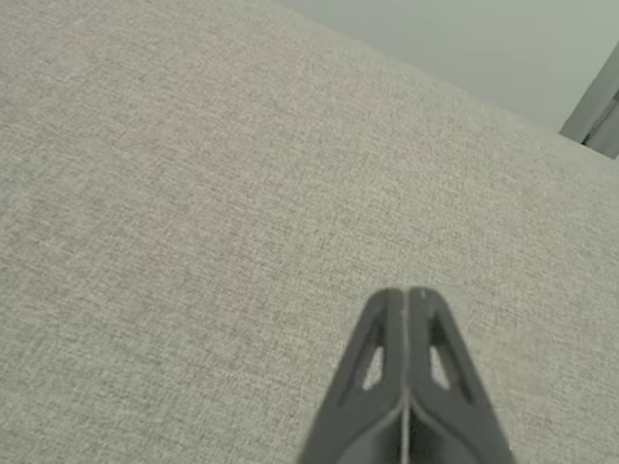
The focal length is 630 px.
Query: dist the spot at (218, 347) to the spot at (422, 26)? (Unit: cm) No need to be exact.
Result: 56
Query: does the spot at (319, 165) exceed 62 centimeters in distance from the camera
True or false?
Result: false
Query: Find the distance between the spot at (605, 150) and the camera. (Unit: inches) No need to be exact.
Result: 28
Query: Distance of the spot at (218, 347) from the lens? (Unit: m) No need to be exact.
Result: 0.20
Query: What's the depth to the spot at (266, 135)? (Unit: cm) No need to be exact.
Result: 29
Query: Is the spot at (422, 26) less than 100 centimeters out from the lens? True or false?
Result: true
